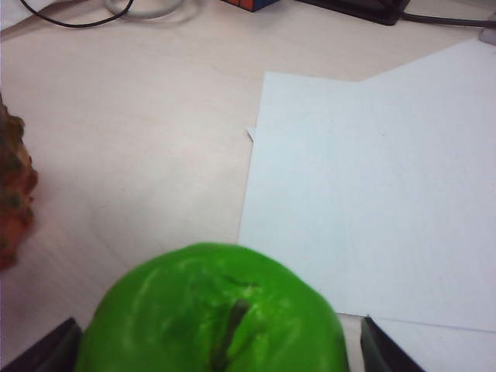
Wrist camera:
### Give the horizontal offset in the image from the fingertips to the white paper sheet at 380,194.
83 mm right

### distance gripper fingertips→the apple at 209,310?
10 mm

### Please tell me the depth of the white paper sheet at 380,194 as seen from the camera.
213 mm

